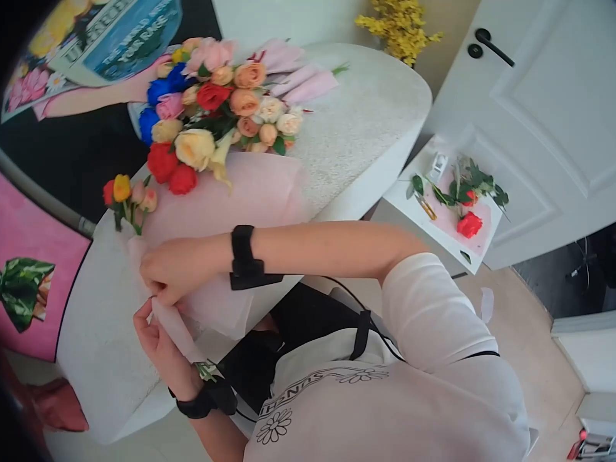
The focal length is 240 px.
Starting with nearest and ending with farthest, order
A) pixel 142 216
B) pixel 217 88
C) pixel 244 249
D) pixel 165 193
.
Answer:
pixel 244 249, pixel 217 88, pixel 142 216, pixel 165 193

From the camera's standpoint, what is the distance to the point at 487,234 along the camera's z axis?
2.082 feet

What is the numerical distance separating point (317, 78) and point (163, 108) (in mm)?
321

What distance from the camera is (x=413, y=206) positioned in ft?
2.26

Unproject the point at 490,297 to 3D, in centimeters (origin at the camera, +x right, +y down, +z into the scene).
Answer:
(106.4, 39.6, 105.1)

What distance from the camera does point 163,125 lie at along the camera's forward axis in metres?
0.32

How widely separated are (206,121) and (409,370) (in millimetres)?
388

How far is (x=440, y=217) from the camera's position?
2.191ft

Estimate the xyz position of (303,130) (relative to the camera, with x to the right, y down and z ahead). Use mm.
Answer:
(-12, -185, 410)

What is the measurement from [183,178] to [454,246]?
737mm

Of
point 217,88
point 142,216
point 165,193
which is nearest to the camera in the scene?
point 217,88

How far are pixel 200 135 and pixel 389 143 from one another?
0.32m

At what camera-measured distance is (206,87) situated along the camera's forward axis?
270 mm

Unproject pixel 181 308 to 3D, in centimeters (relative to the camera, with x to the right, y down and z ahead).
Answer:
(-18.1, 10.5, 28.5)

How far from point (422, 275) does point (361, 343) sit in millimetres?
260

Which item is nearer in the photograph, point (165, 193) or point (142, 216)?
point (142, 216)

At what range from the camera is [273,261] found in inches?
9.82

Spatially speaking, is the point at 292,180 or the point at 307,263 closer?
the point at 307,263

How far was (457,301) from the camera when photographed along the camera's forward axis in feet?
0.60

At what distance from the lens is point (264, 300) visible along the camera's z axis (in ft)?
1.91

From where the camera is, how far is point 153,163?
0.32 m

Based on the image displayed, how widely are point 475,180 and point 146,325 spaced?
3.224ft
